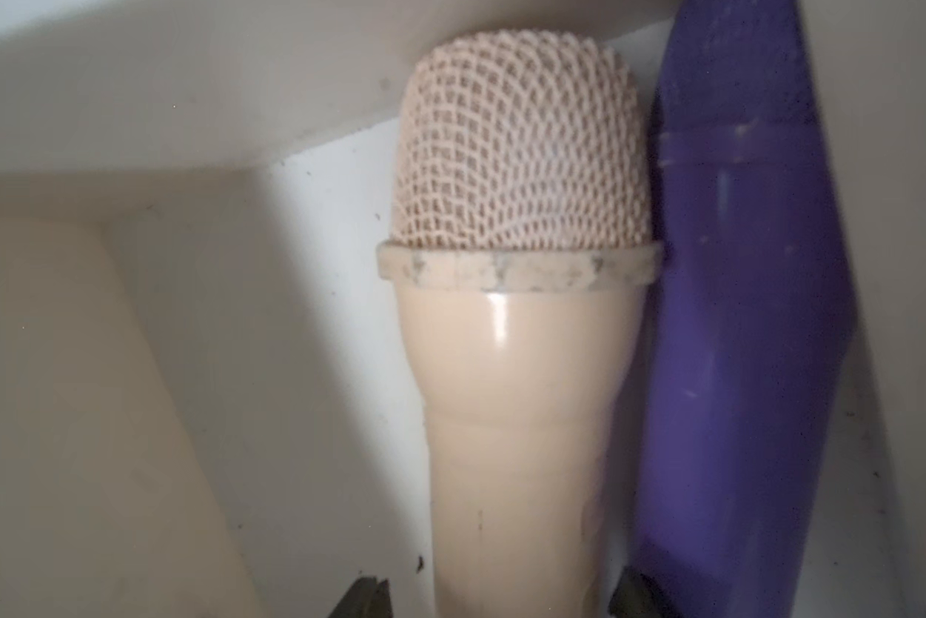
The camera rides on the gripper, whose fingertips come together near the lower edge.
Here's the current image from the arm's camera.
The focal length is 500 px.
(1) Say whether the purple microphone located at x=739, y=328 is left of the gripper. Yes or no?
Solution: No.
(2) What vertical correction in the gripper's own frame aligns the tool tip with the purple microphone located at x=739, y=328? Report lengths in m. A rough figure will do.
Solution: Shift 0.05 m up.
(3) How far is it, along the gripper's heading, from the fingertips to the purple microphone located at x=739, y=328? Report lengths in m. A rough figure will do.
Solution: About 0.01 m along the axis.
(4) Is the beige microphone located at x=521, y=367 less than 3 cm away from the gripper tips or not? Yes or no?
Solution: No.
